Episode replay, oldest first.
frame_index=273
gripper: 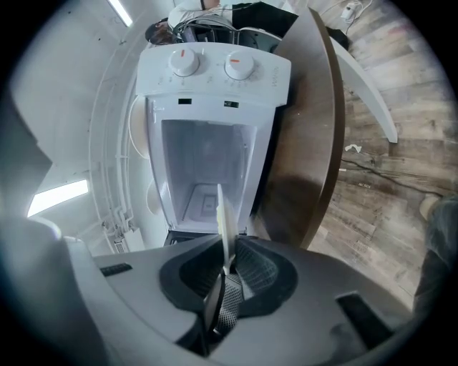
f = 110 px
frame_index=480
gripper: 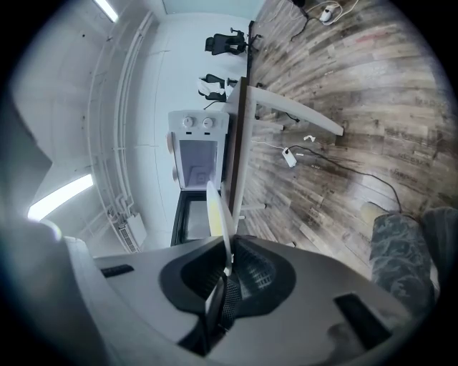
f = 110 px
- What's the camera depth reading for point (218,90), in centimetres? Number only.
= 156.1
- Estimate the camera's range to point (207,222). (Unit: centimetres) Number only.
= 47.9
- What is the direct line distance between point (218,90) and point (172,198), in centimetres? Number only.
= 268.1
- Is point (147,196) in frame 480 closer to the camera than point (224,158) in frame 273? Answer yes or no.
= no
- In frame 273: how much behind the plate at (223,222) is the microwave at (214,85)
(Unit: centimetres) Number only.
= 2.0
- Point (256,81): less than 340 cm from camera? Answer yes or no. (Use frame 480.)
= yes
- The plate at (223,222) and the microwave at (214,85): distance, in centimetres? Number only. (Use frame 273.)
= 18.1
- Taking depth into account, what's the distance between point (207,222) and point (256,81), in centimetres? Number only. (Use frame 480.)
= 228.4
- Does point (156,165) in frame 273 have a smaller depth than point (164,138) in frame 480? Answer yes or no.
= yes
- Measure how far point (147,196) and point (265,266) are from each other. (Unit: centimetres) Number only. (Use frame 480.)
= 331.2
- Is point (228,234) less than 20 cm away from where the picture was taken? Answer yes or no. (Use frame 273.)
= yes
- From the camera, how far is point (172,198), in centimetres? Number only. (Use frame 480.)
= 265.4
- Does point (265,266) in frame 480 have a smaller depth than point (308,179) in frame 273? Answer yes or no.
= yes
